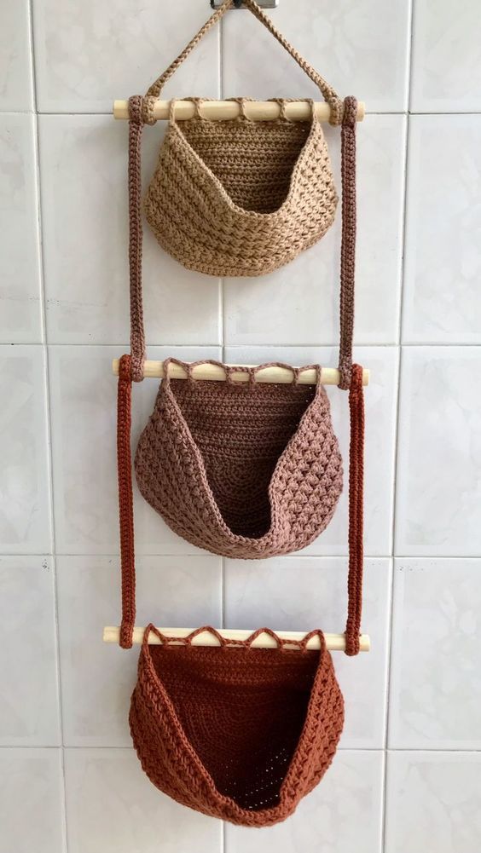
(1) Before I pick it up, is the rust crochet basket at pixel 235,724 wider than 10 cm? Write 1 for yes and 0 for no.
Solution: 1
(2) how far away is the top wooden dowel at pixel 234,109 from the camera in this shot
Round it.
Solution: 83 cm
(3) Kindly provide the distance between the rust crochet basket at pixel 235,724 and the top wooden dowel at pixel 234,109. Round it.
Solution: 61 cm
